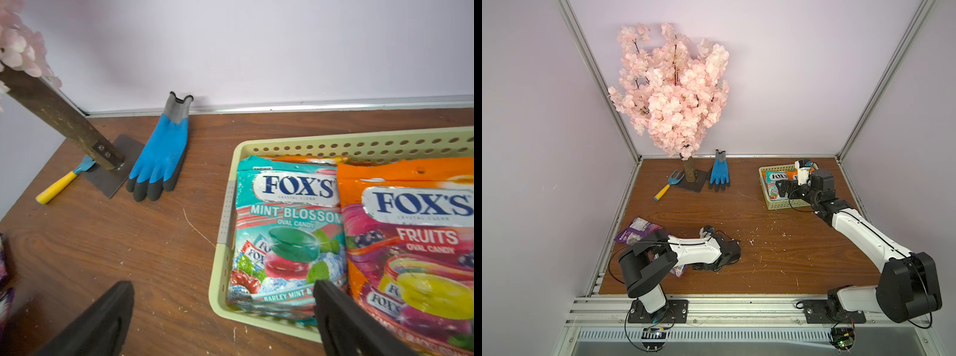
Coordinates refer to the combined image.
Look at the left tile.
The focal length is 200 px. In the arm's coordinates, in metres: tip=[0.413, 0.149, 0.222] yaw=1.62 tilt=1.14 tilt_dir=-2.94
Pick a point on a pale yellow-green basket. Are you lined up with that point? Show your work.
Pale yellow-green basket: pixel (218, 271)
Spot straight below the gripper: (256, 318)
Offset right in the picture ~ -0.037 m
Offset up in the picture ~ 0.042 m
Picture right, in the arm's axes = (cos(yaw), sin(yaw)) = (cos(1.62), sin(1.62)) = (-0.049, 0.999)
Picture up, in the arm's axes = (-sin(yaw), cos(yaw)) = (-0.999, -0.049)
Move = offset right * picture right + offset up * picture up = -0.037 * (-0.049, 0.999) + 0.042 * (-0.999, -0.049) = (-0.040, -0.039) m
Target = tip + move = (0.413, 0.149) + (-0.040, -0.039) = (0.373, 0.110) m
Distance to move = sqrt((-0.040)**2 + (-0.039)**2) = 0.056 m
Lined up (within 0.02 m)? 0.056 >= 0.02, so no
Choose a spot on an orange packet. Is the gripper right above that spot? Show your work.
Orange packet: pixel (420, 234)
Spot straight below the gripper: (256, 318)
Offset right in the picture ~ 0.157 m
Offset up in the picture ~ 0.058 m
Picture right, in the arm's axes = (cos(yaw), sin(yaw)) = (cos(1.62), sin(1.62)) = (-0.049, 0.999)
Picture up, in the arm's axes = (-sin(yaw), cos(yaw)) = (-0.999, -0.049)
Move = offset right * picture right + offset up * picture up = 0.157 * (-0.049, 0.999) + 0.058 * (-0.999, -0.049) = (-0.066, 0.154) m
Target = tip + move = (0.413, 0.149) + (-0.066, 0.154) = (0.347, 0.303) m
Distance to move = sqrt((-0.066)**2 + 0.154**2) = 0.168 m
Lined up (within 0.02 m)? 0.168 >= 0.02, so no
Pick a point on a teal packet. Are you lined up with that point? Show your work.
Teal packet: pixel (287, 234)
Spot straight below the gripper: (256, 318)
Offset right in the picture ~ 0.044 m
Offset up in the picture ~ 0.071 m
Picture right, in the arm's axes = (cos(yaw), sin(yaw)) = (cos(1.62), sin(1.62)) = (-0.049, 0.999)
Picture up, in the arm's axes = (-sin(yaw), cos(yaw)) = (-0.999, -0.049)
Move = offset right * picture right + offset up * picture up = 0.044 * (-0.049, 0.999) + 0.071 * (-0.999, -0.049) = (-0.073, 0.040) m
Target = tip + move = (0.413, 0.149) + (-0.073, 0.040) = (0.340, 0.189) m
Distance to move = sqrt((-0.073)**2 + 0.040**2) = 0.083 m
Lined up (within 0.02 m)? 0.083 >= 0.02, so no
